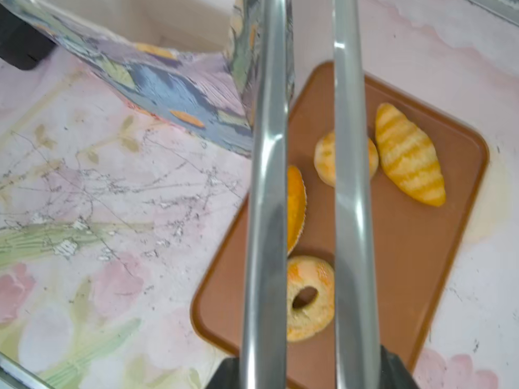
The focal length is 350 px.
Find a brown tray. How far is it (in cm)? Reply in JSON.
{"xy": [417, 231], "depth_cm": 46.2}
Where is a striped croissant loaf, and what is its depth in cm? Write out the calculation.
Pixel: (410, 163)
Endpoints: (394, 107), (420, 201)
Span in the image = √((420 - 394)² + (201 - 107)²) = 98 px
Real span ≈ 11.8 cm
Depth = focal length · real span / span in the image = 350 · 11.8 / 98 = 42.1 cm
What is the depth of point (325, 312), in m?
0.405
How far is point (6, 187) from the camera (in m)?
0.454
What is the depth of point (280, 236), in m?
0.079
